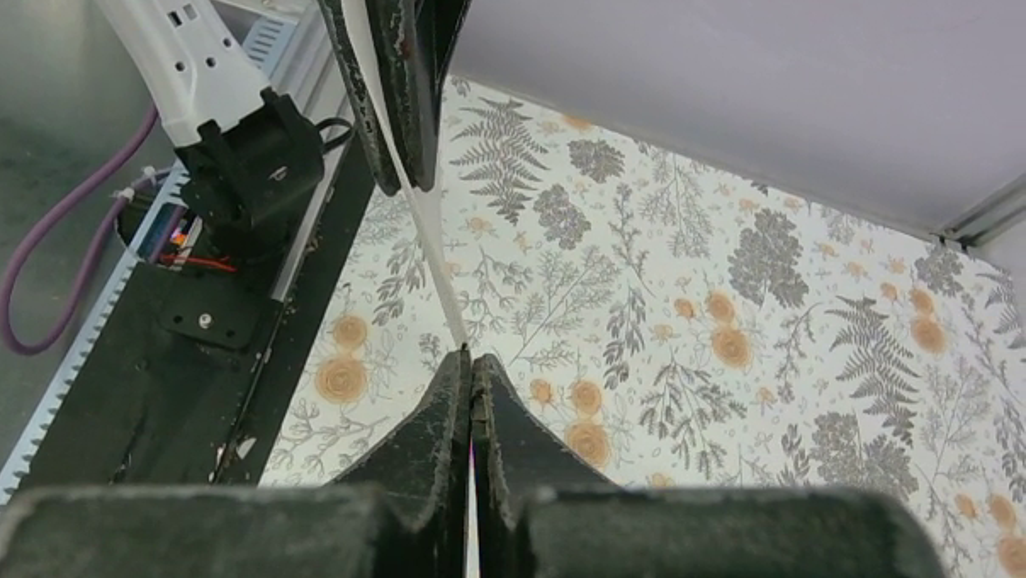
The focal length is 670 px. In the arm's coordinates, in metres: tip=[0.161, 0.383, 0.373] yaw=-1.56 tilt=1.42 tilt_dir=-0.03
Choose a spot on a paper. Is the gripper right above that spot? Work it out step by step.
Paper: pixel (355, 16)
Going straight down, the gripper lands at: (336, 576)
Offset right in the picture: about -0.034 m (measured in the arm's xy plane; from this camera angle, the point appears right of the landing spot)
Offset up in the picture: about 0.056 m
Picture right, in the arm's axes = (cos(yaw), sin(yaw)) = (cos(-1.56), sin(-1.56)) = (0.011, -1.000)
Picture up, in the arm's axes = (-sin(yaw), cos(yaw)) = (1.000, 0.011)
Move = offset right * picture right + offset up * picture up = -0.034 * (0.011, -1.000) + 0.056 * (1.000, 0.011) = (0.056, 0.035) m
Goal = tip + move = (0.161, 0.383) + (0.056, 0.035) = (0.217, 0.418) m
Length of the move = sqrt(0.056^2 + 0.035^2) = 0.066 m
Lined up (within 0.02 m)? 0.066 >= 0.02, so no
